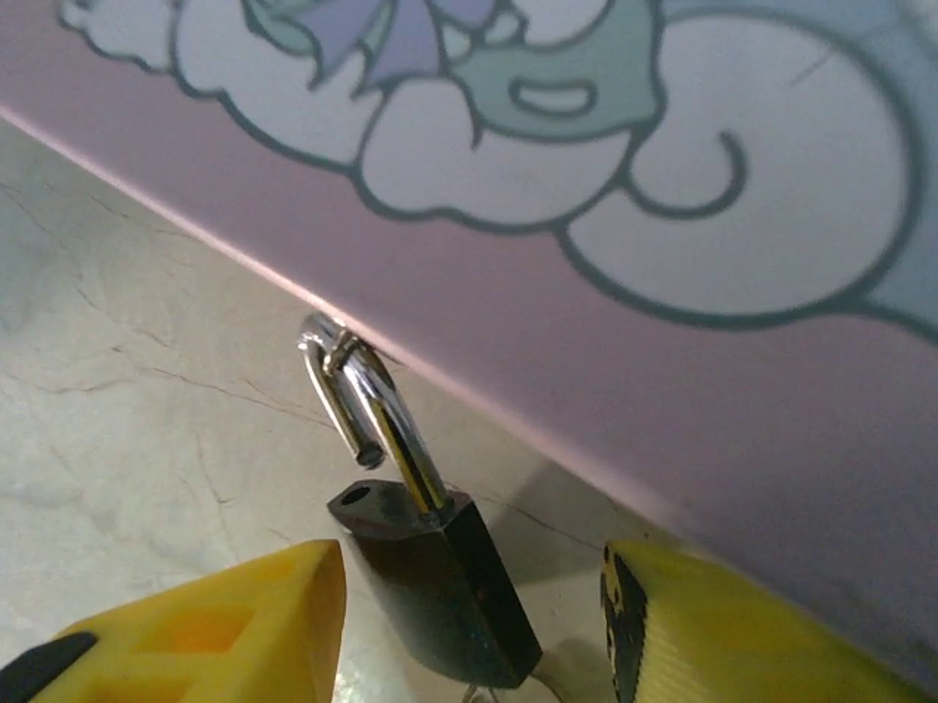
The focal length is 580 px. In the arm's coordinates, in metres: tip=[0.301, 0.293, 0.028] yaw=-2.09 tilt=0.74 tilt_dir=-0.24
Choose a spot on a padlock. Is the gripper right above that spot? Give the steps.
Padlock: at (441, 585)
Spot straight below the gripper: (471, 570)
Offset right in the image ≈ -0.001 m
Offset up in the image ≈ 0.000 m
Image right, in the arm's axes = (cos(yaw), sin(yaw)) = (cos(-2.09), sin(-2.09)) = (-0.496, -0.868)
Image up, in the arm's axes = (-sin(yaw), cos(yaw)) = (0.868, -0.496)
Move = offset right × image right + offset up × image up = -0.001 × (-0.496, -0.868) + 0.000 × (0.868, -0.496) = (0.000, 0.001) m
Goal = tip + move = (0.301, 0.293) + (0.000, 0.001) = (0.301, 0.294) m
Distance to move = √(0.000² + 0.001²) = 0.001 m
Lined up (within 0.02 m)? 0.001 < 0.02, so yes
